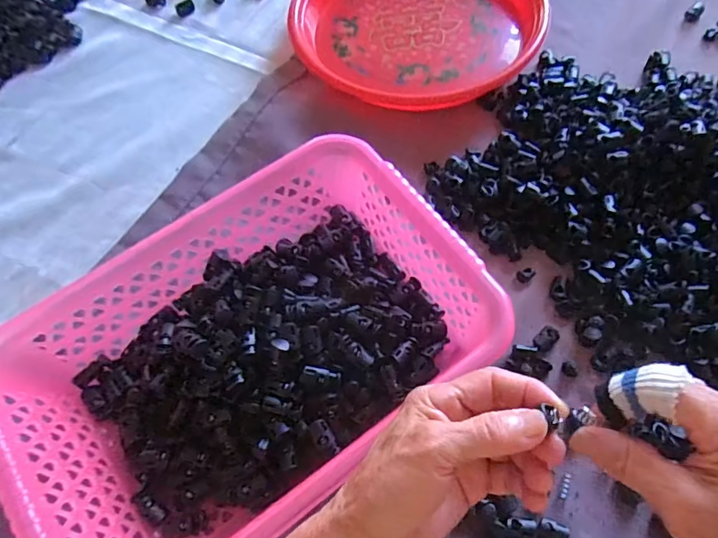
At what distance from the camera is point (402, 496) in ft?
0.711

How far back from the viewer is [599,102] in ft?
1.425

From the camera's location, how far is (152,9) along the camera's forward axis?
0.599m

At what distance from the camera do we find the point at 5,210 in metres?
0.501

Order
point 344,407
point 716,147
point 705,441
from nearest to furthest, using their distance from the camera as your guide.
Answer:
point 705,441
point 344,407
point 716,147

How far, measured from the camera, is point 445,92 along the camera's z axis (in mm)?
488

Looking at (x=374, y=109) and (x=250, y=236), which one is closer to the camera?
(x=250, y=236)

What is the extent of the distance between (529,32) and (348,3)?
20.0cm

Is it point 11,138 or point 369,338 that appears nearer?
point 369,338

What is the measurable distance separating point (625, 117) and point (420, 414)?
1.084 feet

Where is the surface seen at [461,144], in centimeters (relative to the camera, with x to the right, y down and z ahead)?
(10.1, -11.9, 47.5)

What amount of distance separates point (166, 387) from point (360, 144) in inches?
8.89

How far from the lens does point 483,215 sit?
1.381 feet

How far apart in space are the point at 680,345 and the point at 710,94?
273mm

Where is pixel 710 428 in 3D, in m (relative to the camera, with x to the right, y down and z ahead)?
(0.148, 0.067, 0.187)

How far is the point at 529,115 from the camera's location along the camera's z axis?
17.40 inches

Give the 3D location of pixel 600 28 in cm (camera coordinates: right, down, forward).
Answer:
(26.4, -26.0, 51.9)

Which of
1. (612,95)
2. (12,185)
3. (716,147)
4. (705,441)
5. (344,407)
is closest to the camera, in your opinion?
(705,441)

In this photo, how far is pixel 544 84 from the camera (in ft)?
1.510

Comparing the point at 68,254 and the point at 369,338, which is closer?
the point at 369,338

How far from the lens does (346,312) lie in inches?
14.41

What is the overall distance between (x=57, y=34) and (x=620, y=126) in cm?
58.8

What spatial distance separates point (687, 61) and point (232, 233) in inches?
18.70
